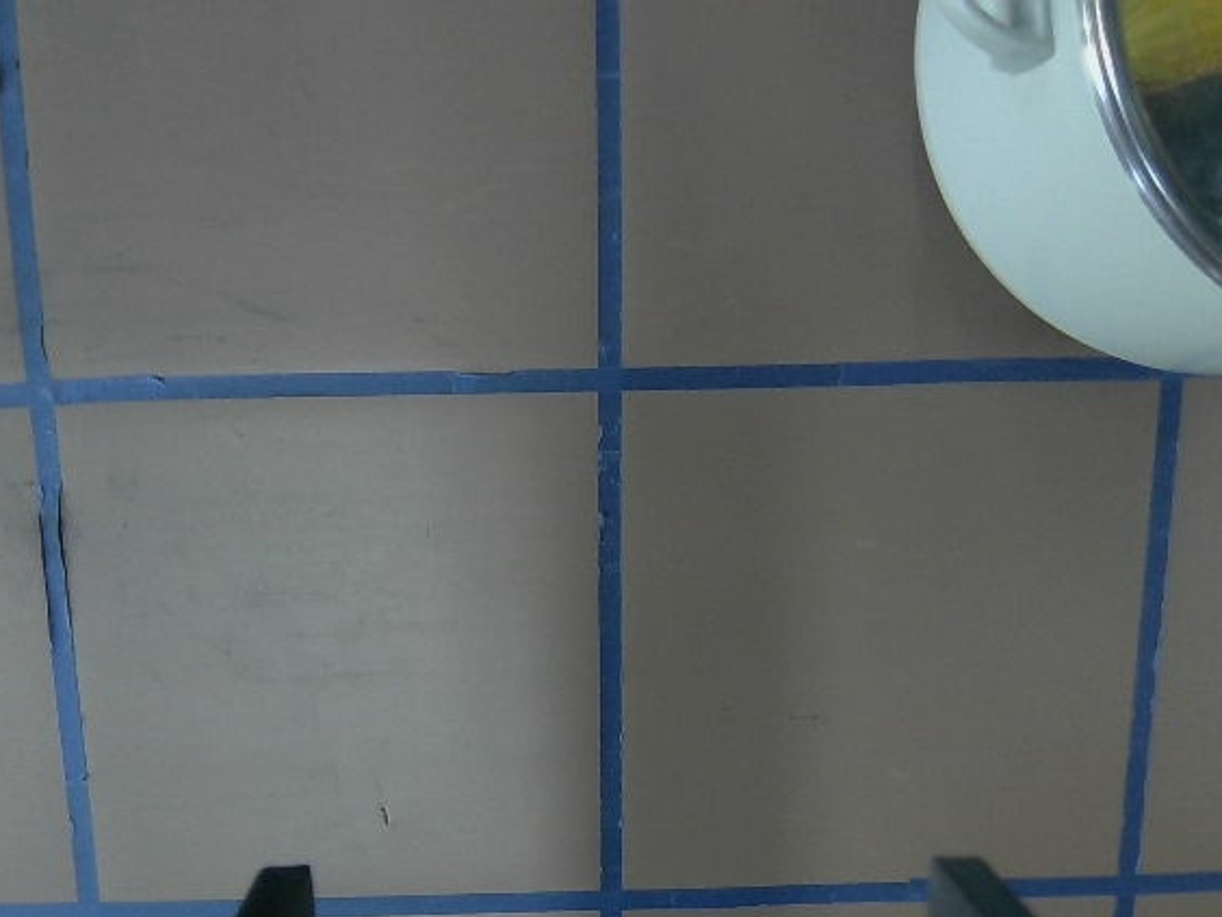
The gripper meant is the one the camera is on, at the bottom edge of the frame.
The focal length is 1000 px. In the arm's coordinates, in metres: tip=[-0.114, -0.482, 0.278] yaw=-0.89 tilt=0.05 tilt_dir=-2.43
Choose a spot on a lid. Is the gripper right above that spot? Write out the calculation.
Lid: pixel (1158, 48)
Spot straight below the gripper: (562, 558)
Error right in the image ~ 0.194 m
Error up in the image ~ 0.182 m
Image right, in the arm's axes = (cos(yaw), sin(yaw)) = (cos(-0.89), sin(-0.89)) = (0.629, -0.777)
Image up, in the arm's axes = (-sin(yaw), cos(yaw)) = (0.777, 0.629)
Move = error right * image right + error up * image up = 0.194 * (0.629, -0.777) + 0.182 * (0.777, 0.629) = (0.263, -0.036) m
New position = tip + move = (-0.114, -0.482) + (0.263, -0.036) = (0.149, -0.518) m
Distance to move = sqrt(0.263**2 + (-0.036)**2) = 0.265 m
Lined up (within 0.02 m)? 0.265 >= 0.02, so no
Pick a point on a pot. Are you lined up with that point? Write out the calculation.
Pot: pixel (1071, 113)
Spot straight below the gripper: (562, 558)
Error right in the image ~ 0.145 m
Error up in the image ~ 0.152 m
Image right, in the arm's axes = (cos(yaw), sin(yaw)) = (cos(-0.89), sin(-0.89)) = (0.629, -0.777)
Image up, in the arm's axes = (-sin(yaw), cos(yaw)) = (0.777, 0.629)
Move = error right * image right + error up * image up = 0.145 * (0.629, -0.777) + 0.152 * (0.777, 0.629) = (0.209, -0.017) m
New position = tip + move = (-0.114, -0.482) + (0.209, -0.017) = (0.095, -0.499) m
Distance to move = sqrt(0.209**2 + (-0.017)**2) = 0.210 m
Lined up (within 0.02 m)? 0.210 >= 0.02, so no
